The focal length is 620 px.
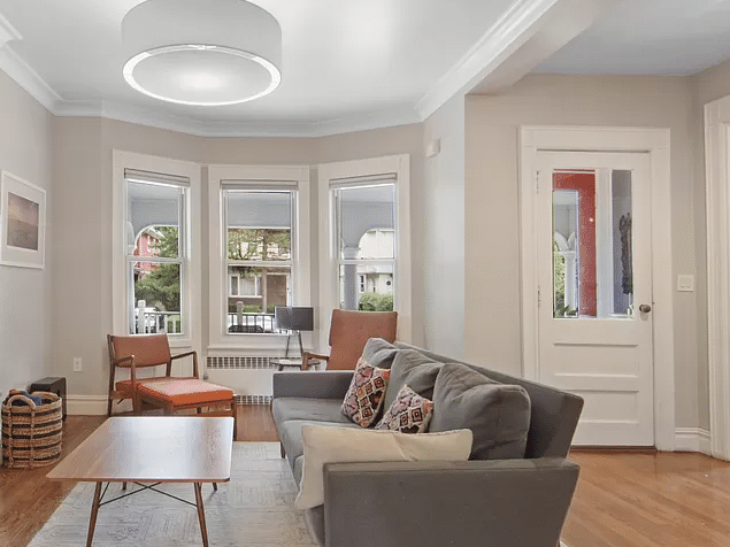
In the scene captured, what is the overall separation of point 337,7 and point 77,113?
2.69m

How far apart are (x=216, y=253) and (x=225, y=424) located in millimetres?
2749

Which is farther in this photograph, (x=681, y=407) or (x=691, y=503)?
(x=681, y=407)

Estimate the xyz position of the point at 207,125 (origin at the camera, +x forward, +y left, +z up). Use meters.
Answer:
(5.66, 1.50, 1.39)

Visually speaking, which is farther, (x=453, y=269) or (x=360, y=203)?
(x=360, y=203)

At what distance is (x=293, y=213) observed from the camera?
19.6ft

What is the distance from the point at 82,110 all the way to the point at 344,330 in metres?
2.88

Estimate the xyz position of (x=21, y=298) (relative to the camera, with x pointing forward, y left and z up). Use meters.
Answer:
(4.14, 2.46, -0.18)

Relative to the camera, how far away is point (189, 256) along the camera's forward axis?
5.66 m

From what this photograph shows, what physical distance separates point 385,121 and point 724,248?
2768mm

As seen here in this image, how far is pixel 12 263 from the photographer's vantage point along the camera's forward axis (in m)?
3.91

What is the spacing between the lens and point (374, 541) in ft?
6.55

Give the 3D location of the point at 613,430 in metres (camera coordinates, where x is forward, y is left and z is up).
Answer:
(4.66, -1.70, -1.10)

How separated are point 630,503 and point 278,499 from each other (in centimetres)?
185

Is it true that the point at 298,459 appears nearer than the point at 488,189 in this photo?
Yes

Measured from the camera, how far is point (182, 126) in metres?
5.54

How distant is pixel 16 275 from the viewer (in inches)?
159

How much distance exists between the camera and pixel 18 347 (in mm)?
4121

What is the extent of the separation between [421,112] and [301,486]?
4046mm

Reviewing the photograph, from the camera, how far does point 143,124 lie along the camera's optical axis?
526cm

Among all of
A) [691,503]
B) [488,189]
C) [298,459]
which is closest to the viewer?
[298,459]

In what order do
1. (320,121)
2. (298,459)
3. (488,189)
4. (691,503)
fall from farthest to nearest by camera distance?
(320,121) → (488,189) → (691,503) → (298,459)

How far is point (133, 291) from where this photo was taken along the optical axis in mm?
5324
